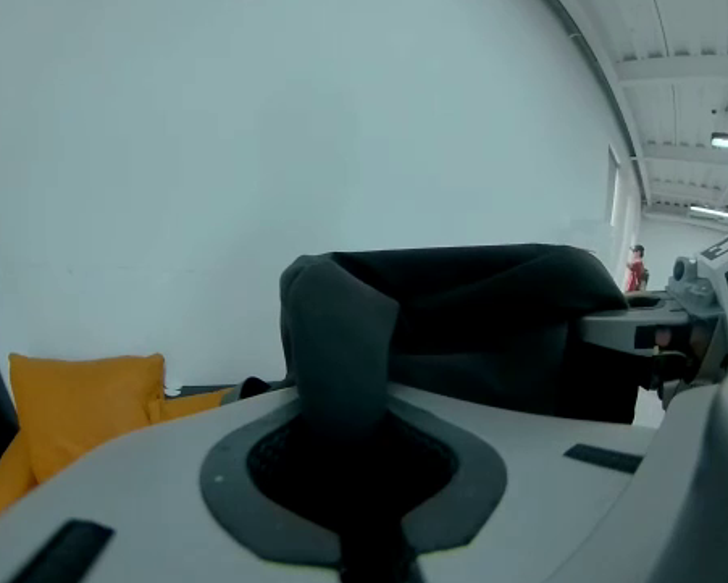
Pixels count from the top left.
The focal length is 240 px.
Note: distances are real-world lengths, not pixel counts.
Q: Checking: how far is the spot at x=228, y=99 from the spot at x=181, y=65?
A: 13.0 centimetres.
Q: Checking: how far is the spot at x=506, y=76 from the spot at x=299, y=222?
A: 99.9 centimetres.
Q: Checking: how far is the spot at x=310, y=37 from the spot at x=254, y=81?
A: 18.3 centimetres.
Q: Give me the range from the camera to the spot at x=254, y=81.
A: 36.6 centimetres.
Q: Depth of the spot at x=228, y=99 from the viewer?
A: 35.6 centimetres.
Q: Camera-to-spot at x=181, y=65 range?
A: 28.3 centimetres.
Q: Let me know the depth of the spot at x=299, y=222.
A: 51.4 centimetres.
